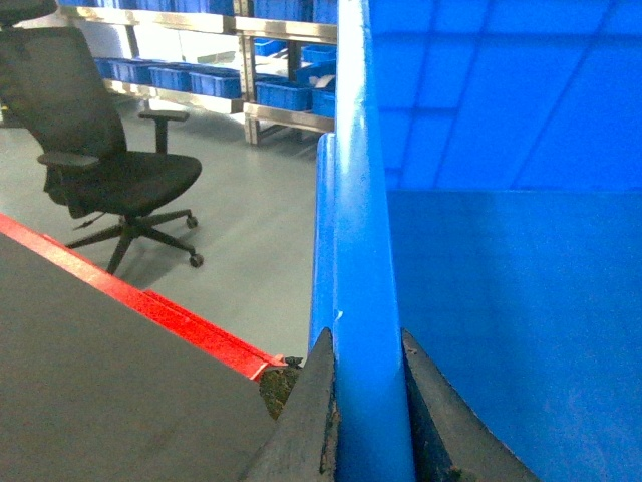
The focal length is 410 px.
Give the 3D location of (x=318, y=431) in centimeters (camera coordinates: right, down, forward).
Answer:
(-0.2, 3.2, 7.1)

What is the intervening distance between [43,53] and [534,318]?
2010mm

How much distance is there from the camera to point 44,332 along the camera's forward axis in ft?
1.66

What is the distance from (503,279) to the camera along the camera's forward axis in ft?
0.93

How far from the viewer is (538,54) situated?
229 millimetres

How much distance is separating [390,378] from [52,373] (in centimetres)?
50.5

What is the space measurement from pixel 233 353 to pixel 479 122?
1.184 feet

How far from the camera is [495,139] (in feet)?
0.93

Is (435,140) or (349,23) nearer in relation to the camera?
(349,23)

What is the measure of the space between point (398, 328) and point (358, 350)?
10 mm

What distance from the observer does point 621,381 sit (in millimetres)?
247

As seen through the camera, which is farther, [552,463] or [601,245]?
[601,245]

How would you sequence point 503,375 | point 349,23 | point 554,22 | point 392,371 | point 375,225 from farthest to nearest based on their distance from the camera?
point 503,375, point 554,22, point 349,23, point 375,225, point 392,371

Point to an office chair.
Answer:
(111, 162)

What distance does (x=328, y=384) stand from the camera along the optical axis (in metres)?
0.08

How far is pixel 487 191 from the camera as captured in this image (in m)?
0.32

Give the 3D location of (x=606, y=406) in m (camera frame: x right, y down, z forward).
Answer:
(0.163, 0.092, 0.239)

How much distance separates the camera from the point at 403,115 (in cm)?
26.7
